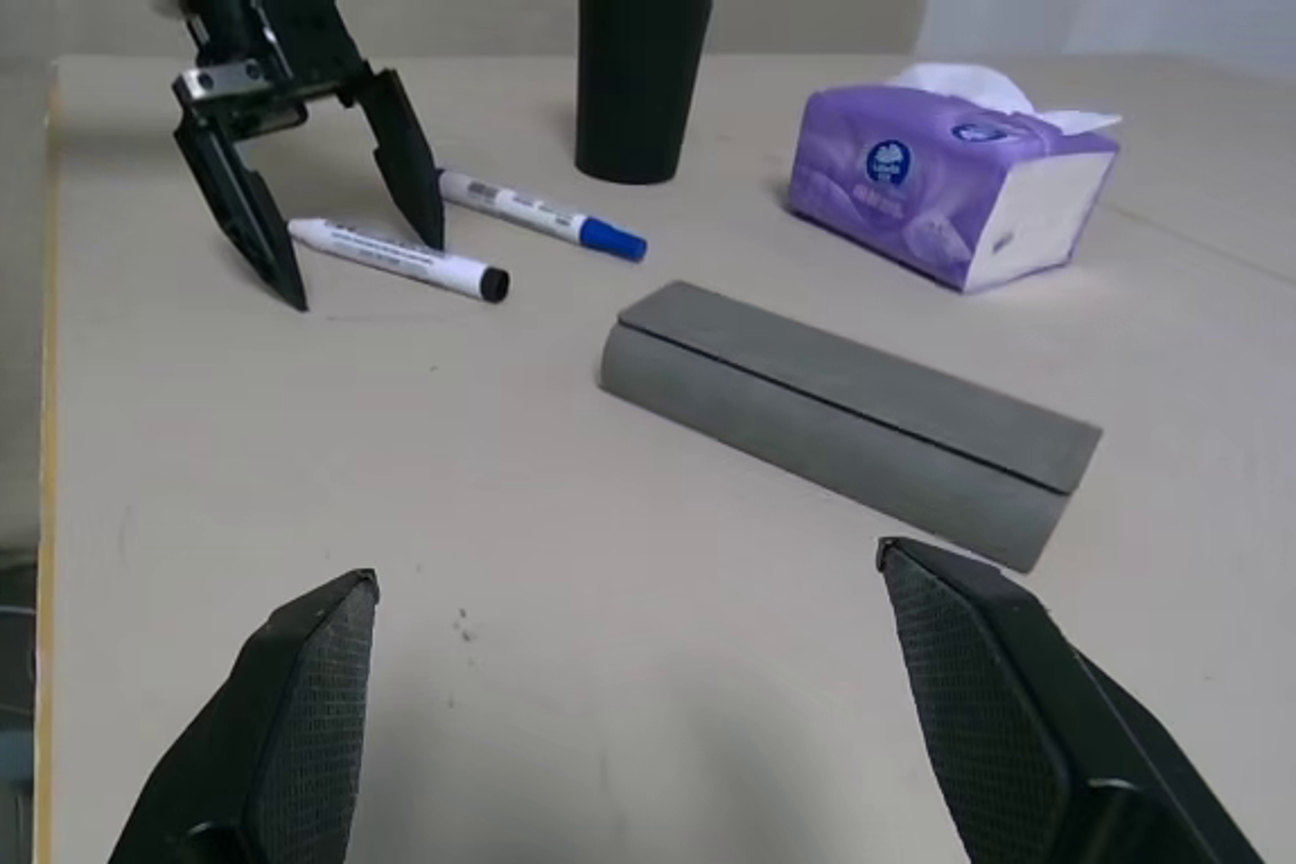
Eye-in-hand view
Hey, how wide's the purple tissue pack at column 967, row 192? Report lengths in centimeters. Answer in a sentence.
The real-world width of the purple tissue pack at column 967, row 192 is close to 8.4 centimeters.
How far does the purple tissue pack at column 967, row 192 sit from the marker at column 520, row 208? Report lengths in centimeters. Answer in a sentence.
distance from the marker at column 520, row 208 to the purple tissue pack at column 967, row 192 is roughly 20.7 centimeters
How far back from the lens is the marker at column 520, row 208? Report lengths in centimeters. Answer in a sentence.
The marker at column 520, row 208 sits 43.6 centimeters from the camera.
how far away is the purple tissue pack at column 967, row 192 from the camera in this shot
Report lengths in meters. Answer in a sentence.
The range from the camera to the purple tissue pack at column 967, row 192 is 0.396 meters.
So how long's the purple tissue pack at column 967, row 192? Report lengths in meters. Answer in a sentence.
In real life, the purple tissue pack at column 967, row 192 is about 0.144 meters long.
